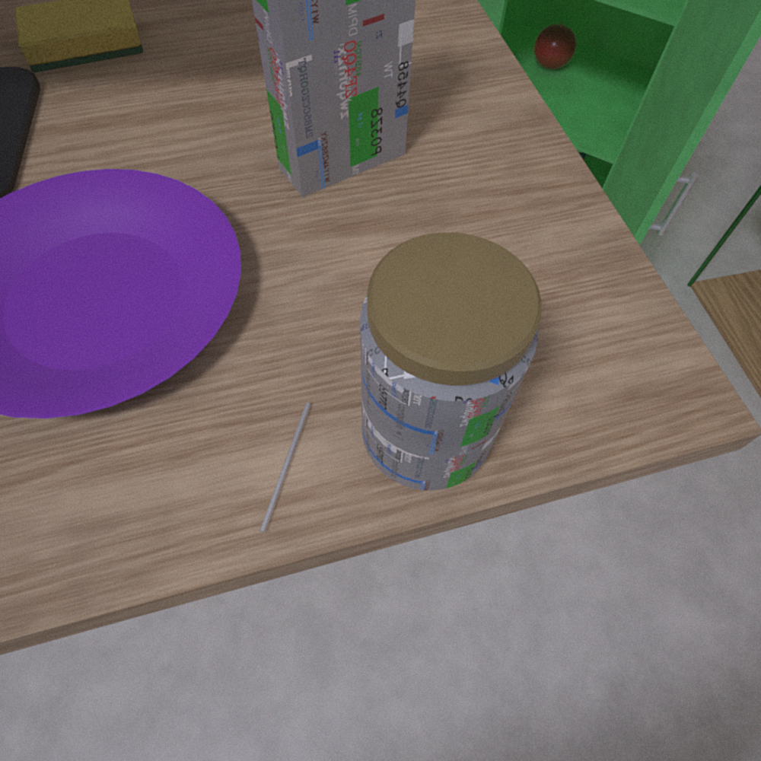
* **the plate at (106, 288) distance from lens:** 395 millimetres
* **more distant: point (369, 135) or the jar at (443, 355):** point (369, 135)
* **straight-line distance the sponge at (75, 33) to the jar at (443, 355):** 500 millimetres
